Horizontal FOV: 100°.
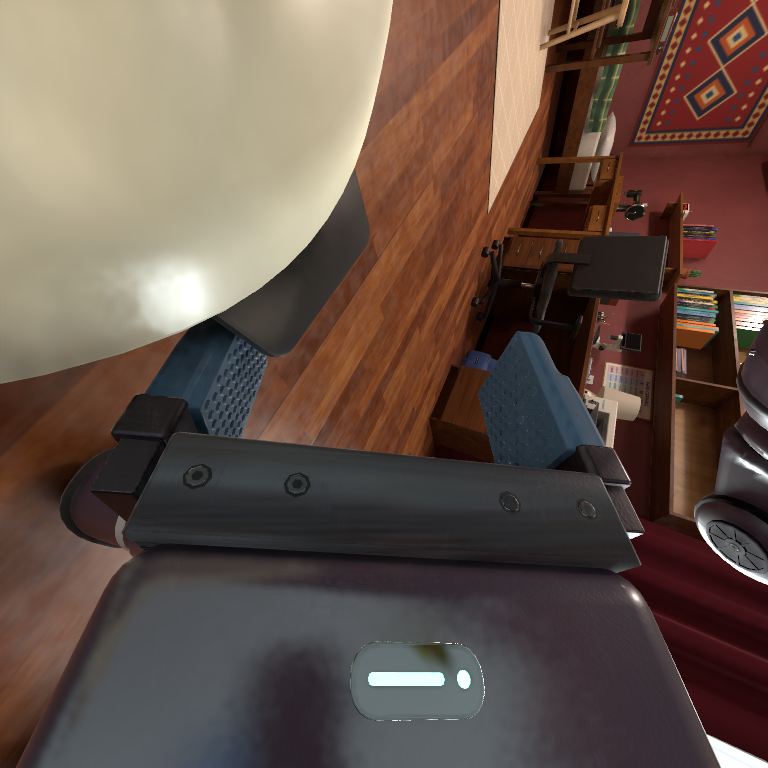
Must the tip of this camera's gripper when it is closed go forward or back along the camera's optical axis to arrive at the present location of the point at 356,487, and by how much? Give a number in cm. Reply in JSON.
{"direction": "back", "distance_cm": 6.8}

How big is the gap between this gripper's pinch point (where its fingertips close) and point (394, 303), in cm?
100.1

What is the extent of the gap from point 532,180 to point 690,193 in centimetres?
159.8

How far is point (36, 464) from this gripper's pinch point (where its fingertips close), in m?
0.463

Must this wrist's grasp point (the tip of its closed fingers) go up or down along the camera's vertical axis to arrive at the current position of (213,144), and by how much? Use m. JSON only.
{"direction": "up", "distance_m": 0.026}

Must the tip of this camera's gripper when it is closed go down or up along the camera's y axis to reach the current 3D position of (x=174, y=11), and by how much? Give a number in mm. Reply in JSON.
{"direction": "up", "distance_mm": 37}

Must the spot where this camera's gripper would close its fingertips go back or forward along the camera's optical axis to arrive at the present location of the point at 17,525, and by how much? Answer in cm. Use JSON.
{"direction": "forward", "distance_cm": 22.8}

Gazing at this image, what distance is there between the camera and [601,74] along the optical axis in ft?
9.281

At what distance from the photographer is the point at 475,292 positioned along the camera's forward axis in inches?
87.86

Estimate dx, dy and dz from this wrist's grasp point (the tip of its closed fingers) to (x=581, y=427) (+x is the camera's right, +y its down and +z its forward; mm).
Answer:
(57, 27, -37)

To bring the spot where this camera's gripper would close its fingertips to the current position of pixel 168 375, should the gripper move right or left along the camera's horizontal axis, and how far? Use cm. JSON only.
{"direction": "left", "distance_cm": 5.3}

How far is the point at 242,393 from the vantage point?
10.7 centimetres

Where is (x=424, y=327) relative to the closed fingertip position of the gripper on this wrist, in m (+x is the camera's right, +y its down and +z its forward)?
(0.181, -0.238, 1.310)

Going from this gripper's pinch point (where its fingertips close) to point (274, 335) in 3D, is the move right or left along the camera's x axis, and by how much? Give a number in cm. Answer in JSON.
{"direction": "left", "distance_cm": 3.4}

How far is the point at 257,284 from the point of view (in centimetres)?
8.7

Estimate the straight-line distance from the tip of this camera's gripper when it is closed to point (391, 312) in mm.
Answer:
989

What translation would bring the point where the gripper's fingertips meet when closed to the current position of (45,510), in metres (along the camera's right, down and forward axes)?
(-0.397, 0.163, 0.247)

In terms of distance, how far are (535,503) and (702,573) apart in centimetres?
220.2

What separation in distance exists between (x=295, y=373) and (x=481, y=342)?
2.353 meters

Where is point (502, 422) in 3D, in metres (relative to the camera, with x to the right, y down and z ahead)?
(0.046, 0.015, 0.125)
